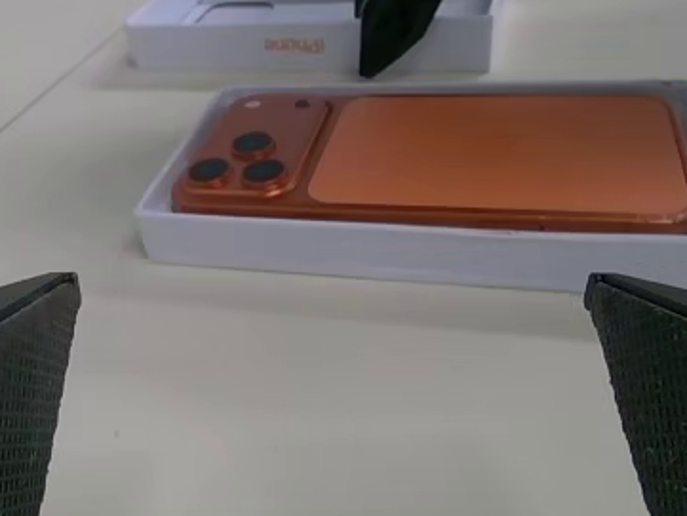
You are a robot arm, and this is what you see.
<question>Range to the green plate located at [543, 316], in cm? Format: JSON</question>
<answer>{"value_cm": null}</answer>
<question>Range to the spot at [621, 330], in cm? Format: JSON</question>
<answer>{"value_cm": 9.7}</answer>
<question>Pick the farther one: the spot at [257, 39] or the spot at [263, 286]. Format: JSON</question>
<answer>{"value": "spot at [257, 39]"}</answer>
